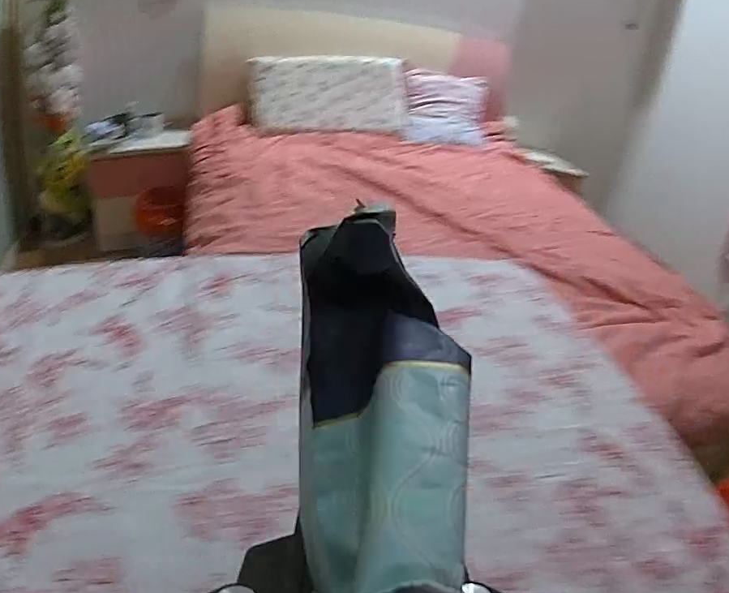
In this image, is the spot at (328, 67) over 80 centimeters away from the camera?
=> yes
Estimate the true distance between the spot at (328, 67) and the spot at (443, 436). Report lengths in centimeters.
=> roughly 210 centimeters
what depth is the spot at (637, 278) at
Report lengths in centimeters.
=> roughly 125 centimeters
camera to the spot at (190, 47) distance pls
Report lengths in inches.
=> roughly 74 inches
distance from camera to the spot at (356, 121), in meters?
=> roughly 1.97 meters
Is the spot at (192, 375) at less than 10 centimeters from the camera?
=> no
